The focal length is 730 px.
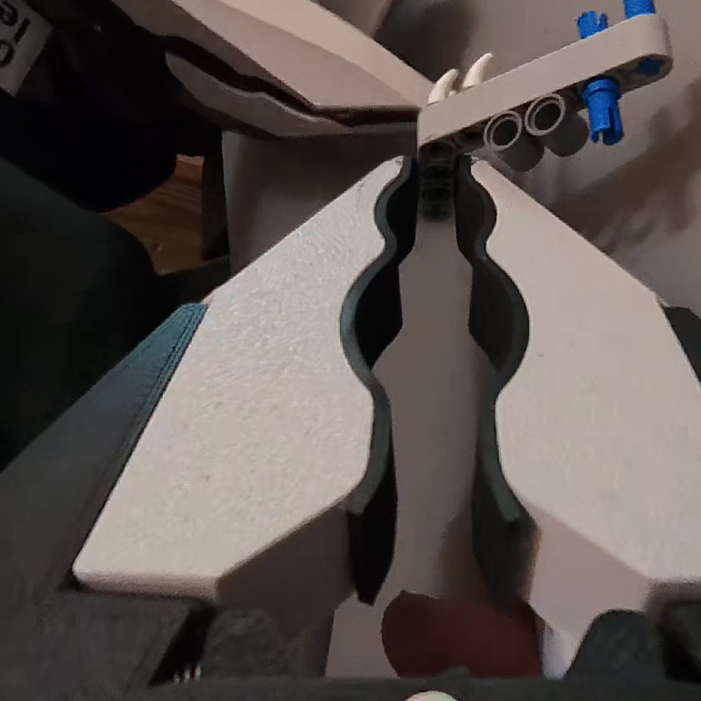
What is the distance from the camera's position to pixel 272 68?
0.497 feet

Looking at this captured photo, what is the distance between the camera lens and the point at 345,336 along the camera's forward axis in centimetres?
9.1

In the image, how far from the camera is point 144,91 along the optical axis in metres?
0.23

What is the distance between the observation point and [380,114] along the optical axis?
15.4cm

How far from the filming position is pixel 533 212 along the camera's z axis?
0.11 metres

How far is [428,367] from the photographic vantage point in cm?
17.8

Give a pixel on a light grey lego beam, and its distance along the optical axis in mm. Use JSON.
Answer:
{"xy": [553, 75], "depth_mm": 110}

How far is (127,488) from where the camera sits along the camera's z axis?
3.05 inches
